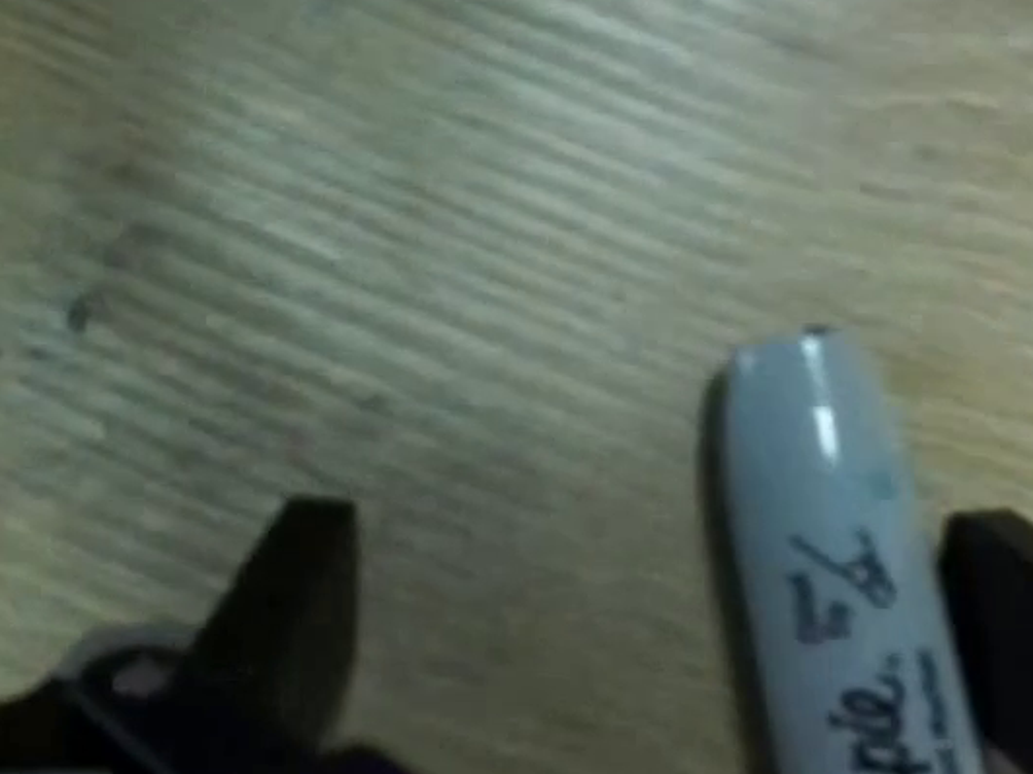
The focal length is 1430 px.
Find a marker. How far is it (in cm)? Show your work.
Pixel: (870, 730)
Edges: (749, 637), (940, 592)
Apparent size = √((940 - 749)² + (637 - 592)²) = 196 px
Real size ≈ 2.0 cm
Distance = focal length × real size / apparent size = 1430 × 2.0 / 196 = 14.6 cm
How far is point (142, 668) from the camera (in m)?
0.118
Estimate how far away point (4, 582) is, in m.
0.161
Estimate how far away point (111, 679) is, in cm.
11.6
